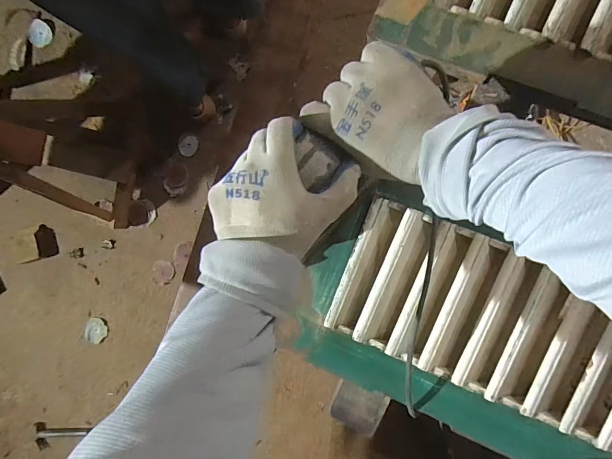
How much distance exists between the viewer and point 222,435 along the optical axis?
0.235m

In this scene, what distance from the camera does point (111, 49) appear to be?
993mm

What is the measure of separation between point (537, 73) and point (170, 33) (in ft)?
3.421

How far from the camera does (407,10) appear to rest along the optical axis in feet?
1.418

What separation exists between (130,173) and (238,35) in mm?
613

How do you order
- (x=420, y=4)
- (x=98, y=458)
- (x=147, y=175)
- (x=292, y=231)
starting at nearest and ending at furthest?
1. (x=98, y=458)
2. (x=292, y=231)
3. (x=420, y=4)
4. (x=147, y=175)

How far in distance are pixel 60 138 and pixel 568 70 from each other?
142.8 centimetres

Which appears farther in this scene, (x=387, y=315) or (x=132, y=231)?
(x=132, y=231)

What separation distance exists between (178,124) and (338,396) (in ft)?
3.517

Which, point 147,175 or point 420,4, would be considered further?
point 147,175

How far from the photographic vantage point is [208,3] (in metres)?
1.126

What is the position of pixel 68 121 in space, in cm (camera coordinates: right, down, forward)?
(-81.9, -37.1, 124.6)

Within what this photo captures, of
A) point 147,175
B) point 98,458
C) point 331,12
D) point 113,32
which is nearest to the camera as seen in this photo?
point 98,458

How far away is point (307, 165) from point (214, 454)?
0.714ft

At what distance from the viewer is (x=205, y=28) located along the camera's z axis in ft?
3.807

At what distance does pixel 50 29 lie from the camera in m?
1.362

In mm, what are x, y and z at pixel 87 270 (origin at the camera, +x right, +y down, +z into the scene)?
(-855, 161, 1420)

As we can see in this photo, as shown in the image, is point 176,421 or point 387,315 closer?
point 176,421

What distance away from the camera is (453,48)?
42.5 cm

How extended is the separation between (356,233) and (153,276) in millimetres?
1085

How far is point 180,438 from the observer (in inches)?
8.50

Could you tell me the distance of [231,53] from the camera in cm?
123.9

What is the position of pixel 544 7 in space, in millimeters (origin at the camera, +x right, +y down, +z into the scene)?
(273, -255, 414)
